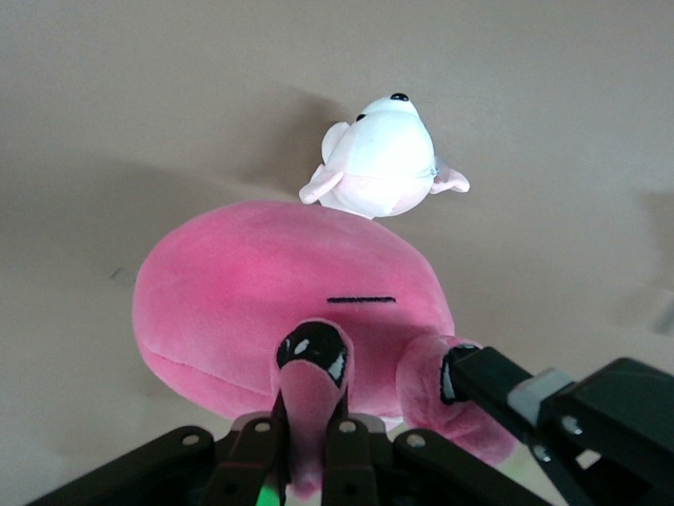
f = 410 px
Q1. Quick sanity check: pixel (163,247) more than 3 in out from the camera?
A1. Yep

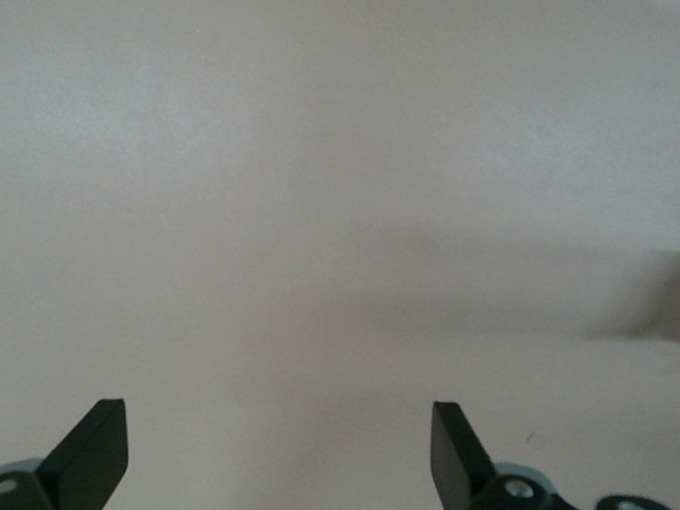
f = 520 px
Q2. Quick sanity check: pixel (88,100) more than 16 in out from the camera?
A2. Yep

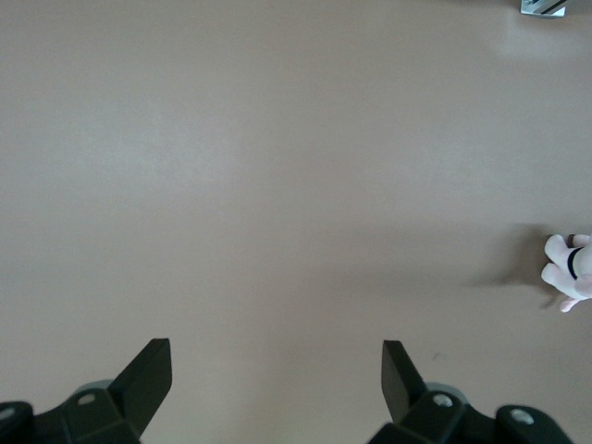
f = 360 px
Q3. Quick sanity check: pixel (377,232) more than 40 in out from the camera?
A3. Nope

